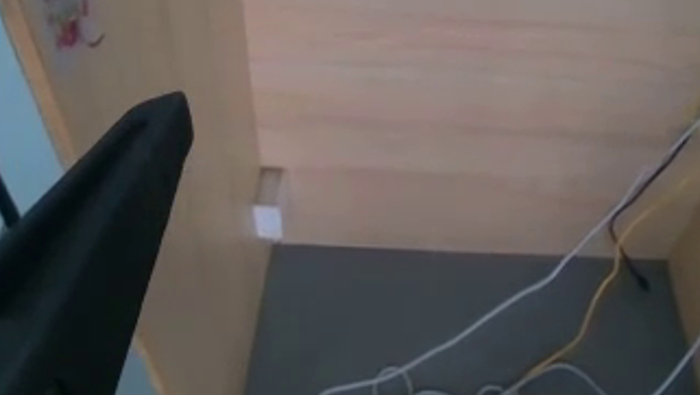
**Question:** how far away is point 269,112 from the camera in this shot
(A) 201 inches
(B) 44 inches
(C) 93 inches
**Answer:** (B)

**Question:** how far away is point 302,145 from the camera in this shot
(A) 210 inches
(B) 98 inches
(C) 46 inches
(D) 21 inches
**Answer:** (C)

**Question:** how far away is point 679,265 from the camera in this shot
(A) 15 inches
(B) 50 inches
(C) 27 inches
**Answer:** (B)

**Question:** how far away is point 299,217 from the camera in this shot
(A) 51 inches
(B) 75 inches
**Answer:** (A)

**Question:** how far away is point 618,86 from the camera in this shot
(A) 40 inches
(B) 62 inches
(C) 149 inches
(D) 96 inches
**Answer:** (A)

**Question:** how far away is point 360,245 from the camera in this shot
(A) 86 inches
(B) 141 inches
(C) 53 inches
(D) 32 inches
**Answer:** (C)

